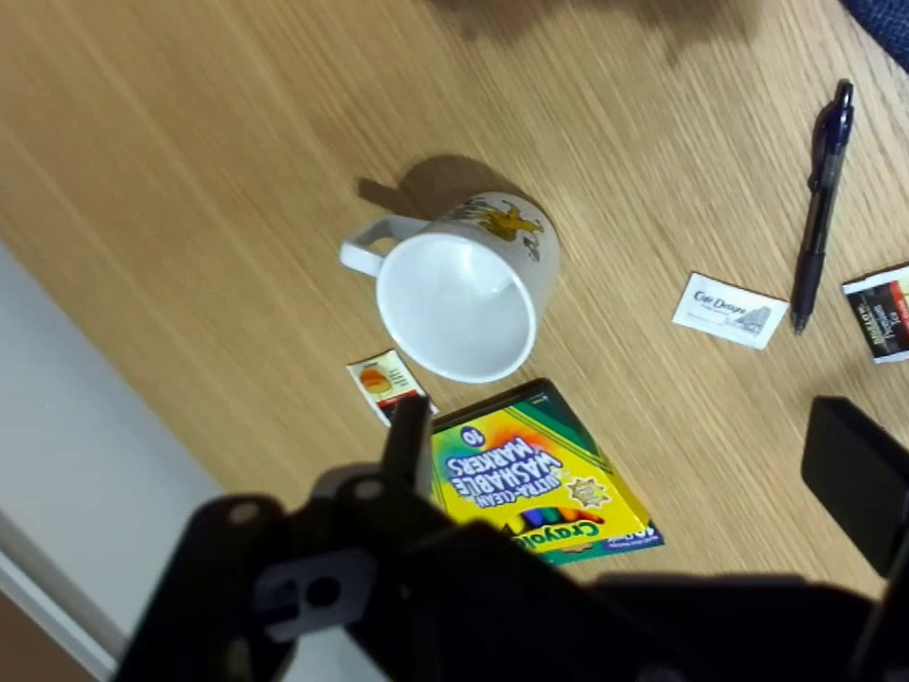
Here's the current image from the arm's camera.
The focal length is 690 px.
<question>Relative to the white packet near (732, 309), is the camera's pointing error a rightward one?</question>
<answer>no</answer>
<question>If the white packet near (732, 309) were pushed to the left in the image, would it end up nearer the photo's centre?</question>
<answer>yes</answer>
